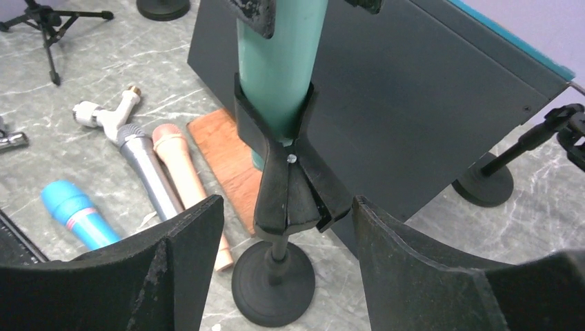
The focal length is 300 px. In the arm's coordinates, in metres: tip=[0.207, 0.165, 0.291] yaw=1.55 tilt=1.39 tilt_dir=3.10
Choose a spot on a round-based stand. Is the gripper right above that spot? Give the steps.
Round-based stand: pixel (273, 303)
Where the gripper would land: (286, 201)
Offset right in the picture ≈ -0.002 m
Offset up in the picture ≈ -0.022 m
Picture right, in the arm's axes = (cos(yaw), sin(yaw)) = (cos(1.55), sin(1.55)) = (0.021, 1.000)
Picture up, in the arm's axes = (-sin(yaw), cos(yaw)) = (-1.000, 0.021)
Move = offset right × picture right + offset up × picture up = -0.002 × (0.021, 1.000) + (-0.022) × (-1.000, 0.021) = (0.022, -0.002) m
Target = tip + move = (0.207, 0.165) + (0.022, -0.002) = (0.229, 0.163) m
Length of the move = √(0.022² + (-0.002)²) = 0.022 m
Lined up (within 0.02 m)? 0.022 ≥ 0.02, so no
